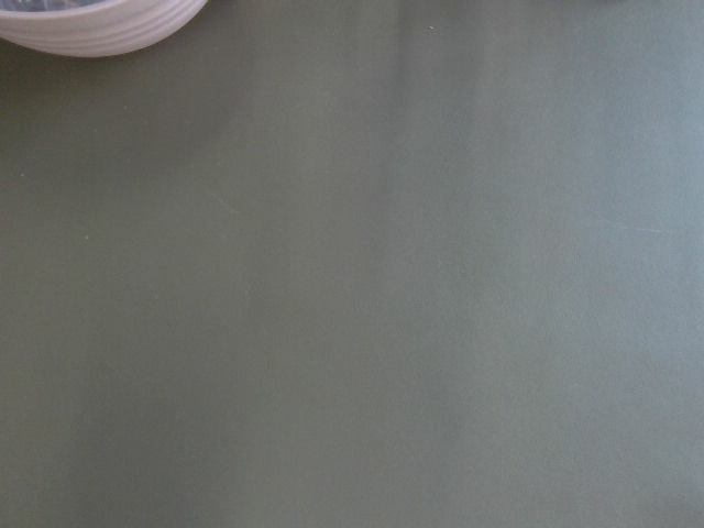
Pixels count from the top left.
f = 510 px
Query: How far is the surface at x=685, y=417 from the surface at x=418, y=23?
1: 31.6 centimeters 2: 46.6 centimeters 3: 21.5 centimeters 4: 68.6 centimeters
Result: 1
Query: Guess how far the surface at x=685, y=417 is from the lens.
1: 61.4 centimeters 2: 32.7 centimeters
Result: 2
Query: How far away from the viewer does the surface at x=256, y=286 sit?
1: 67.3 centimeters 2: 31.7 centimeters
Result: 2
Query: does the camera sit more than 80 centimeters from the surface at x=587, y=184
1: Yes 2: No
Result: 2
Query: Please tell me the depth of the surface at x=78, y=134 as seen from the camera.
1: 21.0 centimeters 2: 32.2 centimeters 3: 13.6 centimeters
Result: 2
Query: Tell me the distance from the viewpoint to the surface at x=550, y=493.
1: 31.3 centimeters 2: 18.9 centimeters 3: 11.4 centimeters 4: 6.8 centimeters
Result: 1
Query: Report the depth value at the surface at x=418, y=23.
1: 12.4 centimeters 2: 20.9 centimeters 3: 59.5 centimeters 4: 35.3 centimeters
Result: 4
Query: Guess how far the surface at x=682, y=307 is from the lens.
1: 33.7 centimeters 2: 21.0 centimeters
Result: 1
